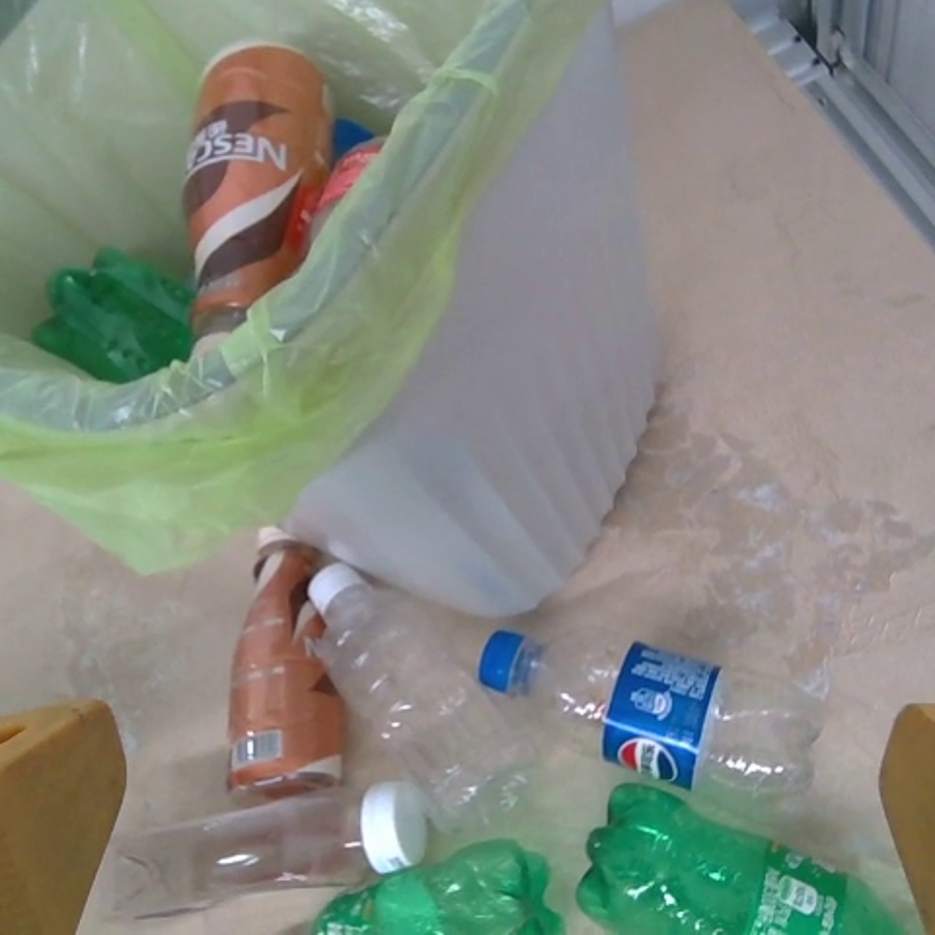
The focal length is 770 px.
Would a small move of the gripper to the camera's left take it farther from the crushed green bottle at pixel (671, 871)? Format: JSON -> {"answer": "yes"}
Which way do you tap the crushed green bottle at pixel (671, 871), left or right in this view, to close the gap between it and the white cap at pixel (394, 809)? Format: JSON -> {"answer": "left"}
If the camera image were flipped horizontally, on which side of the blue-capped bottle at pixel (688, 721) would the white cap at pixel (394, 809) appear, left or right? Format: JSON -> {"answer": "right"}
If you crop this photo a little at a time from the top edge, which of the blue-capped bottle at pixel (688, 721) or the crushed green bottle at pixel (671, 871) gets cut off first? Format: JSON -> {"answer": "the blue-capped bottle"}
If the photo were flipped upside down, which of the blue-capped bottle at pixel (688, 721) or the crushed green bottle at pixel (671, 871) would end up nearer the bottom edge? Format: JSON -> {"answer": "the blue-capped bottle"}
